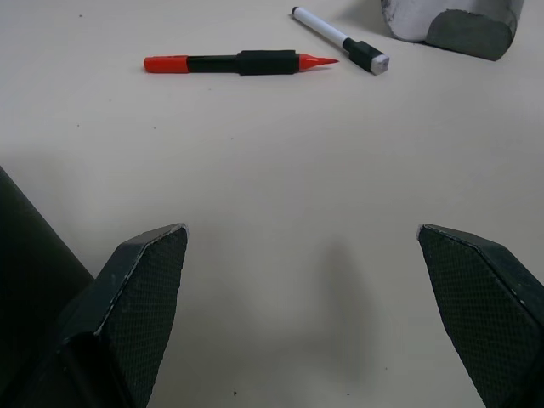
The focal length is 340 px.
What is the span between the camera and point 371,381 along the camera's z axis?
0.11 metres

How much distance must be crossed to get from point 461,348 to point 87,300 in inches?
3.27

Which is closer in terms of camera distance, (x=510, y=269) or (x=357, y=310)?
(x=510, y=269)

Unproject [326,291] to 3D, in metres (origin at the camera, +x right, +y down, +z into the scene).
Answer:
(0.023, 0.035, 0.137)

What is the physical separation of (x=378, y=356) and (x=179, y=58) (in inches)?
9.06

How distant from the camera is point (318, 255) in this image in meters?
0.15

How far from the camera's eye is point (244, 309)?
0.421ft

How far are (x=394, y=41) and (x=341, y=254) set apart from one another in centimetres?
20.9

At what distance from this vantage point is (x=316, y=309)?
13.2 centimetres

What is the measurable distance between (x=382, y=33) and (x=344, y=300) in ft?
0.78

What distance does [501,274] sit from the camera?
0.07 metres

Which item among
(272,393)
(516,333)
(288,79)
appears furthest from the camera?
(288,79)

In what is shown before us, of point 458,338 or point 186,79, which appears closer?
point 458,338

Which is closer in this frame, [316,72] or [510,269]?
[510,269]

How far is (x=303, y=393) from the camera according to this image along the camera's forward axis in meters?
0.11

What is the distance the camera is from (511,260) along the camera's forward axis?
0.07m

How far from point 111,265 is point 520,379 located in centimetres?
8.2

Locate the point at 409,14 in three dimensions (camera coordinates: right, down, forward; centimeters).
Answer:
(10.9, -15.2, 26.3)

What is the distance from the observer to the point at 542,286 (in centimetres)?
6.4

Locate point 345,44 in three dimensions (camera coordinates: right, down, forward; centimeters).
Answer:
(5.6, -12.1, 25.2)

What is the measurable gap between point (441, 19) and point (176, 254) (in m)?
0.27

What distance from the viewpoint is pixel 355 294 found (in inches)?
5.31

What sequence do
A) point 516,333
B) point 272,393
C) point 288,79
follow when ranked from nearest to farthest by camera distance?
1. point 516,333
2. point 272,393
3. point 288,79
